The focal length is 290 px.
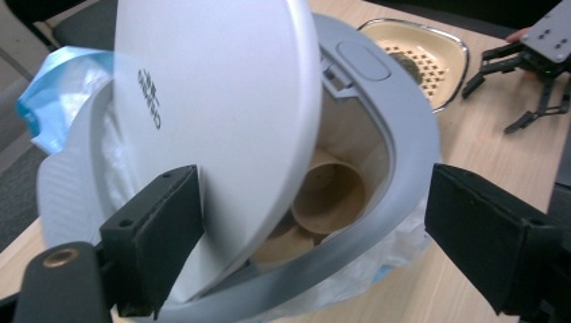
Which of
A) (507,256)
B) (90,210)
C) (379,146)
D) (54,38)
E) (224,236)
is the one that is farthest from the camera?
(54,38)

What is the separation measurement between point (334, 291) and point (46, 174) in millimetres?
168

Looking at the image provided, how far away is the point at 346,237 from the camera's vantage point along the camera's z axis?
135 millimetres

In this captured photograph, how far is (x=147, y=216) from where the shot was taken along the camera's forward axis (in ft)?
0.220

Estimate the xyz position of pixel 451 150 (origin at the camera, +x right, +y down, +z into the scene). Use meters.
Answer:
(0.244, -0.016, 0.422)

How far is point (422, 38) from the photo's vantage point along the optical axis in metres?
0.374

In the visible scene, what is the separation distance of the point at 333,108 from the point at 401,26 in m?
0.257

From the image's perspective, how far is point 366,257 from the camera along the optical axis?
143mm

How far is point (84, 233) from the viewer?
0.464ft

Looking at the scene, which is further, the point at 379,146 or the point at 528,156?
the point at 528,156

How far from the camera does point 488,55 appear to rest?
434mm

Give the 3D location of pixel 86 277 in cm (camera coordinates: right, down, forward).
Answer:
(-3.7, 2.2, 5.3)

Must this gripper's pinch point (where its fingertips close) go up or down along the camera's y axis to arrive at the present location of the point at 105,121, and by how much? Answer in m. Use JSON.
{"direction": "up", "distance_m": 0.031}

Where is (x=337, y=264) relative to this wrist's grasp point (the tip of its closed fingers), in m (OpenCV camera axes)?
(0.013, 0.040, 0.019)

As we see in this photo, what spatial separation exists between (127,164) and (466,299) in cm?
37.5

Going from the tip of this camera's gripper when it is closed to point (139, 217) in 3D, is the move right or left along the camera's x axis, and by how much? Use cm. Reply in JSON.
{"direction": "left", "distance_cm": 4.3}

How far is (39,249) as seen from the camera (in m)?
0.397

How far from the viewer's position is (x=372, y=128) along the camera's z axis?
175 mm

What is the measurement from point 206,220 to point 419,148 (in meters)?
0.114

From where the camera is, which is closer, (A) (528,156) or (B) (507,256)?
(B) (507,256)

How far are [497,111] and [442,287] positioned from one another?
289mm

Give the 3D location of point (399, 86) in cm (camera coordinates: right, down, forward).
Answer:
(6.9, -4.4, 17.4)

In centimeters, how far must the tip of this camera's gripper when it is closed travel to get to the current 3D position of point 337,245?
4.1

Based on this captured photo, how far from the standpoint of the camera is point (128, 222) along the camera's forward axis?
0.065 m

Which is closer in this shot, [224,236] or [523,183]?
[224,236]

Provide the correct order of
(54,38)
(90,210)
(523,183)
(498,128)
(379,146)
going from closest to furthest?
(90,210) → (379,146) → (523,183) → (498,128) → (54,38)

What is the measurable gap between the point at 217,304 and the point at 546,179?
0.463 metres
